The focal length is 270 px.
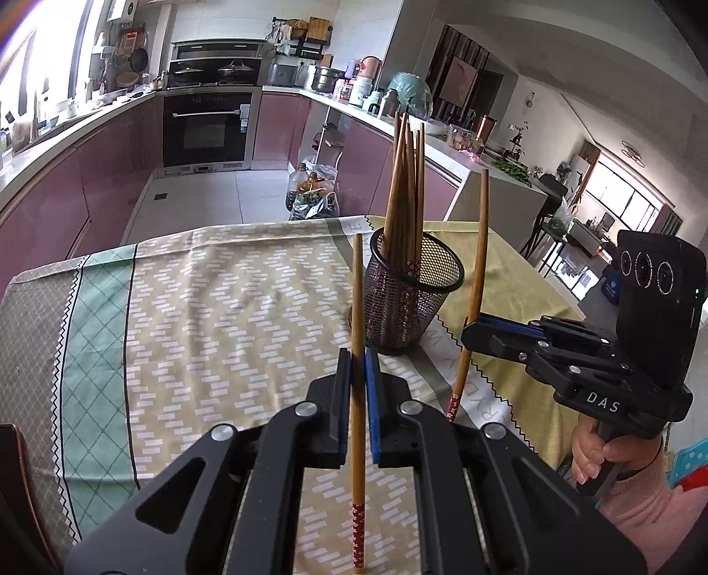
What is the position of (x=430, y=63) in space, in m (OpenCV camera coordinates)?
(0.926, -2.764, 2.449)

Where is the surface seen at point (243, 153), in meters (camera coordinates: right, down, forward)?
(-0.974, -1.147, 2.016)

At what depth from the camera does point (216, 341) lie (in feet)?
0.722

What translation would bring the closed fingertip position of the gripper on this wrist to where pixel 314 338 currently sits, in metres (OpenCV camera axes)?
(-0.039, 0.014, 0.123)

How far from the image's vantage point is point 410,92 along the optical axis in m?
1.329

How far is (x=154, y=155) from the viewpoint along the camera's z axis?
1565 mm

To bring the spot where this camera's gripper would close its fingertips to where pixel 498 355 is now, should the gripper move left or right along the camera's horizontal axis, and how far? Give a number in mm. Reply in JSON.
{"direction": "right", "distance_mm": 81}

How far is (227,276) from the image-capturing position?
279 millimetres

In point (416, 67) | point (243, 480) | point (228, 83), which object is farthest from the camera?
point (228, 83)

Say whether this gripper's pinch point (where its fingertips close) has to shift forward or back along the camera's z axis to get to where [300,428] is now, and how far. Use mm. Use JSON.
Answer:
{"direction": "back", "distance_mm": 61}

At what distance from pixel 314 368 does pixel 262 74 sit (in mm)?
2573

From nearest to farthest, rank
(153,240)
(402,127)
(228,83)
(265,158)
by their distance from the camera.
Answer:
(402,127) < (153,240) < (228,83) < (265,158)

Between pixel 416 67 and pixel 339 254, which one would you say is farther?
pixel 416 67

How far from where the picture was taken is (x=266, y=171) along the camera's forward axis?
2194mm

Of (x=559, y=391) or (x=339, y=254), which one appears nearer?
(x=559, y=391)

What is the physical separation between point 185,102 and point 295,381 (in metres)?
2.300

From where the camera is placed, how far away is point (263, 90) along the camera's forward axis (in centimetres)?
166.1

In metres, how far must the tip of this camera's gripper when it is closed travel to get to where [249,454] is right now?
0.075

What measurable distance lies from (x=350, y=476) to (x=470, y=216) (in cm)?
81.5

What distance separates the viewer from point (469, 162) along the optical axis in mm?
767

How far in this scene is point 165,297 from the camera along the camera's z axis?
232 millimetres

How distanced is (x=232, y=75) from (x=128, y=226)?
4.743 feet

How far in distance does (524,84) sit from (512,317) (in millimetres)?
5046

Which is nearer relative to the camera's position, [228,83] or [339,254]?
[339,254]

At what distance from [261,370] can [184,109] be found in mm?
2276

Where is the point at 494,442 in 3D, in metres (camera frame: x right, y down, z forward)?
(0.038, 0.043, 0.059)

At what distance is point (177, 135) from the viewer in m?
1.585
